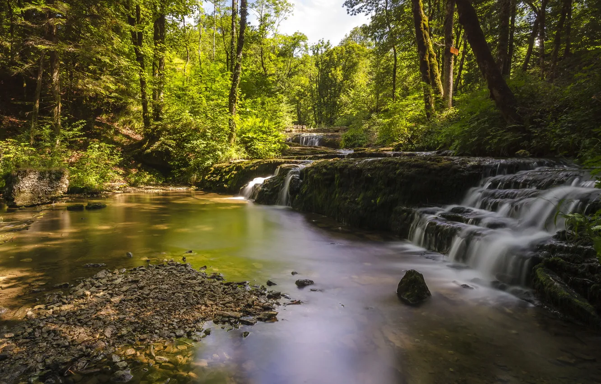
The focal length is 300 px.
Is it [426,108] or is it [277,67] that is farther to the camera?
[277,67]

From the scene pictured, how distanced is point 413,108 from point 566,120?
6857 mm

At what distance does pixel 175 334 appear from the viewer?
2561 millimetres

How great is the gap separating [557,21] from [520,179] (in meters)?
18.2

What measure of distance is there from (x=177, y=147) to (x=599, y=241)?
17.6m

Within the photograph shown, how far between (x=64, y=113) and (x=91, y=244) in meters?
15.8

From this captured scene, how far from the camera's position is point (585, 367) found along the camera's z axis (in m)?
2.28

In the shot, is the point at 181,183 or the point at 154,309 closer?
the point at 154,309

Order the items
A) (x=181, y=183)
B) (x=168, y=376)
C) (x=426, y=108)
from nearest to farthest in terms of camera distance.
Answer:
(x=168, y=376) → (x=426, y=108) → (x=181, y=183)

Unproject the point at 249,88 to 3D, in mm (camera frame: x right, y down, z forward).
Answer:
(-3874, -7833, 22547)

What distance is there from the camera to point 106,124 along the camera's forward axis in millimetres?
18953

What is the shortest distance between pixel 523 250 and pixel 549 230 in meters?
0.71

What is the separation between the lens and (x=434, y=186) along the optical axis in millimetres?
6574

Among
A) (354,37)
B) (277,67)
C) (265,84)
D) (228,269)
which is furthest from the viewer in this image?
(354,37)

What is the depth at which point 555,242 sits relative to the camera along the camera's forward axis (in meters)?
3.58

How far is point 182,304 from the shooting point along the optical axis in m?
3.08

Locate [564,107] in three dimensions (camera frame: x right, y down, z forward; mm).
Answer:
(6703, -2135, 7562)

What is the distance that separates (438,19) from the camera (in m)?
17.5

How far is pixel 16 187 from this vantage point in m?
9.20

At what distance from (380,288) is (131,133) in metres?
21.1

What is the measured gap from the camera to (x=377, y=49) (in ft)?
71.0

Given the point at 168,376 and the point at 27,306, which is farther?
the point at 27,306

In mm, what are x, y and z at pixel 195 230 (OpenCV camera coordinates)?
(-2447, 885, 6922)
